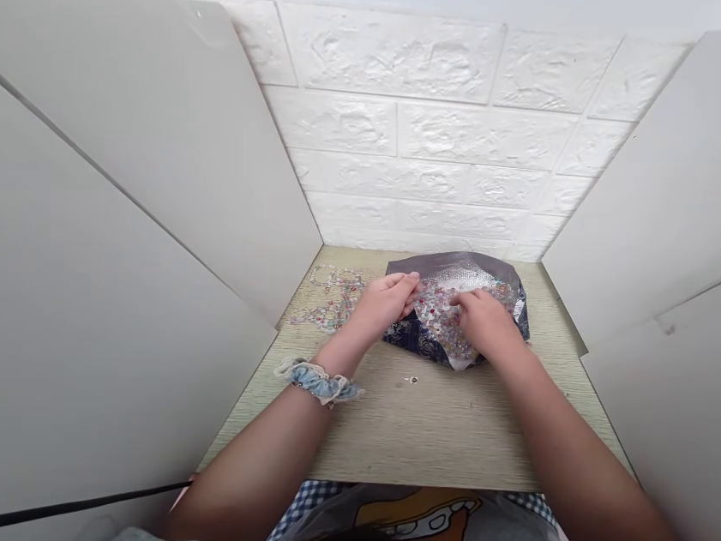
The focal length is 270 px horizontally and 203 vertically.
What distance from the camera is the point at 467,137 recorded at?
30.3cm

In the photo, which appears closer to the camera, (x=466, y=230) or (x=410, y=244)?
(x=466, y=230)

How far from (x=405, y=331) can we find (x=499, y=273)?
20.9 centimetres

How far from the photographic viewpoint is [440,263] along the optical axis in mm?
436

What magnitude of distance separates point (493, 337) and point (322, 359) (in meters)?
0.169

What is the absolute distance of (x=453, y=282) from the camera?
0.411m

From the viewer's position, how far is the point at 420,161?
347 millimetres

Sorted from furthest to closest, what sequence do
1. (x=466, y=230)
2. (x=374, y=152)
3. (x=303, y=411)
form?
(x=466, y=230)
(x=374, y=152)
(x=303, y=411)

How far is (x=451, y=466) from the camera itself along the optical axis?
23.3 cm

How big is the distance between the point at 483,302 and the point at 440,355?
0.095 metres

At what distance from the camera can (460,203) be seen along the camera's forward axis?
15.09 inches

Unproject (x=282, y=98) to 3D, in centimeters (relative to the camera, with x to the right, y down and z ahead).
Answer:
(-7.7, -24.3, 33.5)

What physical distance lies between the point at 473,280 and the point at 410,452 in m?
0.294

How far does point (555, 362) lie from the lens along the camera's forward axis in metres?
0.294

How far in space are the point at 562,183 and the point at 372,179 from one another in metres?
0.254

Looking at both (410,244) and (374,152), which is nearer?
(374,152)

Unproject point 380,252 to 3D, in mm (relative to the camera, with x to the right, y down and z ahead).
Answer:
(37, -42, 499)

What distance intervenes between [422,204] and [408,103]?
0.153m

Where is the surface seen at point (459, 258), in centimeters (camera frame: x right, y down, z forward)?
(15.1, -2.6, 40.0)

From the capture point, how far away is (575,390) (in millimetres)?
265

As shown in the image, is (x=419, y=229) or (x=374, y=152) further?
(x=419, y=229)

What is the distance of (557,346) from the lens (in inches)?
12.19

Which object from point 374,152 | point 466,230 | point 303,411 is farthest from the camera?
point 466,230
